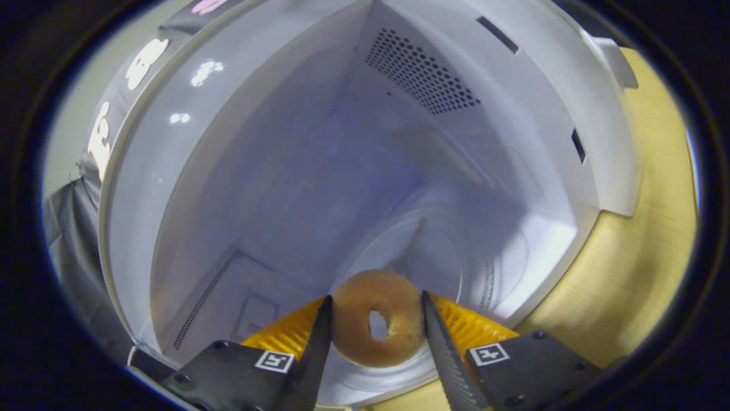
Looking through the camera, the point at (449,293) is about 16 centimetres away.
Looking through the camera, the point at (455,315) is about 10 centimetres away.
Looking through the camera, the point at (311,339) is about 8 centimetres away.
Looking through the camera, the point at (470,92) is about 8 centimetres away.
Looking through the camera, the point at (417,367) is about 12 centimetres away.
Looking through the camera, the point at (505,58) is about 5 centimetres away.
